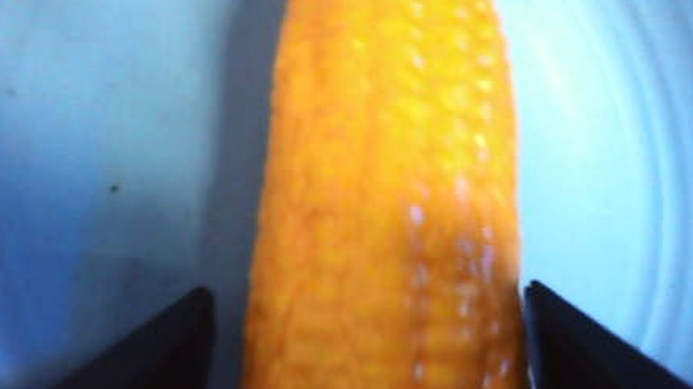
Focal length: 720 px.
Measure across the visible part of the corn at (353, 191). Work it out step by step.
Physical size ≈ 4.5 cm
Edges: (261, 191), (516, 191)
Apparent size = 516 - 261 = 255 px
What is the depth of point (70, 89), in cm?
13.3
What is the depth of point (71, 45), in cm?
13.4
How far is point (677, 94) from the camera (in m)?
0.191
